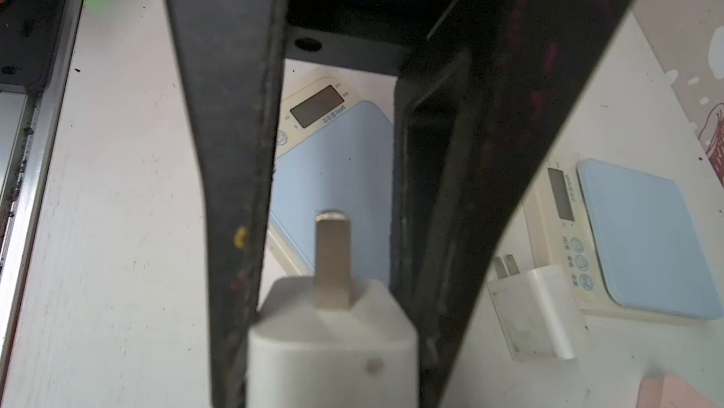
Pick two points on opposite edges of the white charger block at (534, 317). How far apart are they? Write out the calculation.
True span ≈ 5.5 cm
Edges: (502, 328), (576, 304)
Span in pixels = √((576 - 502)² + (328 - 304)²) = 78 px
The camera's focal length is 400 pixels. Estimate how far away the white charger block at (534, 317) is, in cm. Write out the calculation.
Distance = focal length · true span / span in pixels = 400 · 5.5 / 78 = 28.2 cm
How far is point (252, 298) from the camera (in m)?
0.061
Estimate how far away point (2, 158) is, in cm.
25.6
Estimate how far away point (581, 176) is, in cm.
37.5
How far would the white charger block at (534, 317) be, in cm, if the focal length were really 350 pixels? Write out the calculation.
Distance = focal length · true span / span in pixels = 350 · 5.5 / 78 = 24.7 cm
